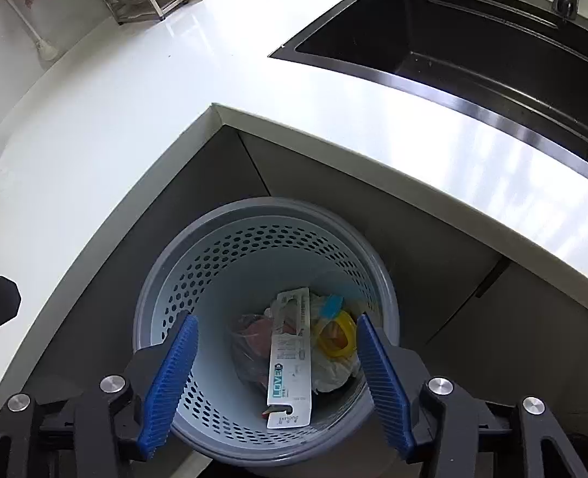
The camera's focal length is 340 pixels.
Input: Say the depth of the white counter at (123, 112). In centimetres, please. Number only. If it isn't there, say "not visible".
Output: 39.9
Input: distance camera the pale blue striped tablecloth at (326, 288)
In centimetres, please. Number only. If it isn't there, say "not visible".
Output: not visible
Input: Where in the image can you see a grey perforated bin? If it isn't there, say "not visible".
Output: (221, 264)
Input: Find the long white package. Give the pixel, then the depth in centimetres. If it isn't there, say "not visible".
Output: (289, 375), 39.0 centimetres
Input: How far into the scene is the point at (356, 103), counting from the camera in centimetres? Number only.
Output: 29.7
